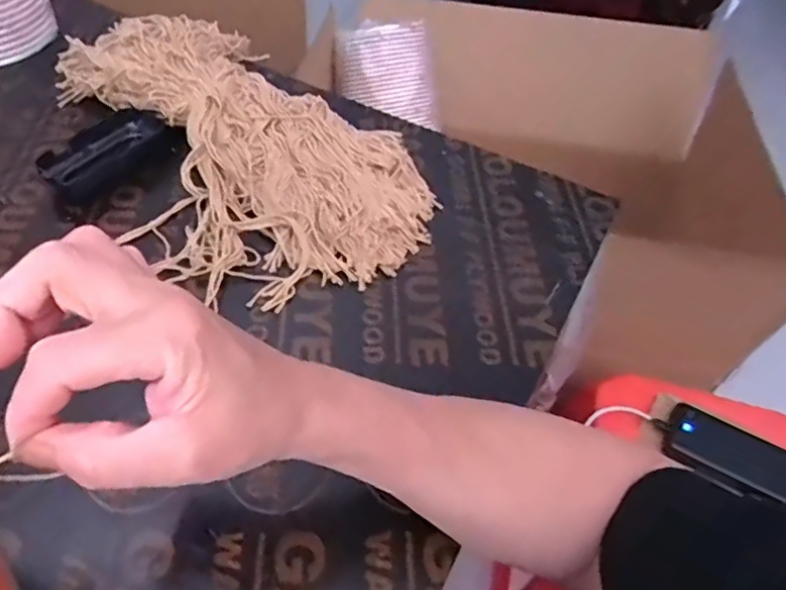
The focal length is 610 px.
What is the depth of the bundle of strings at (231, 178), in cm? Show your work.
Opposite edges: (56, 64), (396, 276)
Actual span ~ 35.6 cm
Span in the image = sqrt((396 - 56)**2 + (276 - 64)**2) = 401 px
Distance from the camera = focal length * actual span / span in the image = 610 * 35.6 / 401 = 54.2 cm
